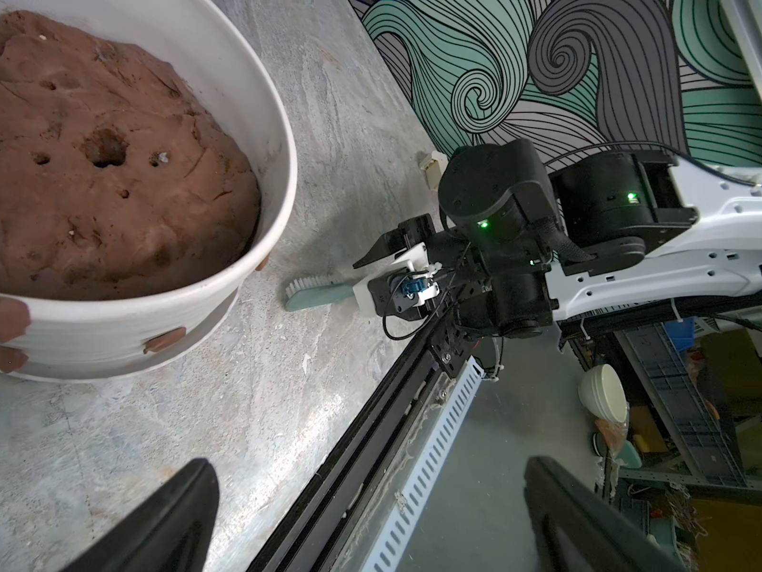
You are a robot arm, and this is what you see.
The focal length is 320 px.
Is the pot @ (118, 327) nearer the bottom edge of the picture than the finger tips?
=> no
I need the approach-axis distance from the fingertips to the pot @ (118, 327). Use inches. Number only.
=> 2.1
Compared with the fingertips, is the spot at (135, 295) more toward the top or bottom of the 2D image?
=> top
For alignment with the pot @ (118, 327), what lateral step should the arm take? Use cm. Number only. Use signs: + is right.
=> -10.9
